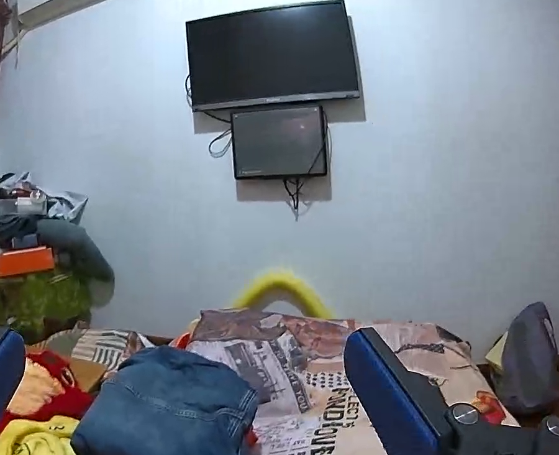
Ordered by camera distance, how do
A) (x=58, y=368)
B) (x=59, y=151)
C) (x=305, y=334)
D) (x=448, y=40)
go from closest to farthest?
(x=58, y=368)
(x=305, y=334)
(x=448, y=40)
(x=59, y=151)

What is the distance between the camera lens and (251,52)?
4.842 feet

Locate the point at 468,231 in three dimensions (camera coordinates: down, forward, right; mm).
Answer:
(18, 1524, 833)

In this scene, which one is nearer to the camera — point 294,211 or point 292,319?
point 292,319

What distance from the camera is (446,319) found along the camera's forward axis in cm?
159.0

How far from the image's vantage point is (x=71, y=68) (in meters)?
1.653

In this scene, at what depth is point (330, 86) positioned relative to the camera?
145.8 cm

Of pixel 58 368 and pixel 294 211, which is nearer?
pixel 58 368

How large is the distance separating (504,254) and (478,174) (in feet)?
1.216

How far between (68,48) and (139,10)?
1.478 feet

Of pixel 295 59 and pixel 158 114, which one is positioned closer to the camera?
pixel 295 59

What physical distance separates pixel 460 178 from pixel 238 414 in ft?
4.553

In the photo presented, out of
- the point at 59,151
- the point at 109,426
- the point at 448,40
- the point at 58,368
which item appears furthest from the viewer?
the point at 59,151

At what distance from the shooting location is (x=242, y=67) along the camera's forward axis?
1.488 m

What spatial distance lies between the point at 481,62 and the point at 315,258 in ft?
3.789

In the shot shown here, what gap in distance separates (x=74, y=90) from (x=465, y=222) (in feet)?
6.435

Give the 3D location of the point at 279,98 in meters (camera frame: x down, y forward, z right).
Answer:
(-0.513, 1.488, 0.017)

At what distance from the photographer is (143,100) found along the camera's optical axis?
5.362 ft

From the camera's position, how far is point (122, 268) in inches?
69.79

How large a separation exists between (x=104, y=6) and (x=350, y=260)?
1.722 meters

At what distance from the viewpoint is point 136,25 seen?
157.8cm

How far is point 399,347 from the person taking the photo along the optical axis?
0.857m

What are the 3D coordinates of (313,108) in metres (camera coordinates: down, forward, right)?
(-0.466, 1.477, 0.149)
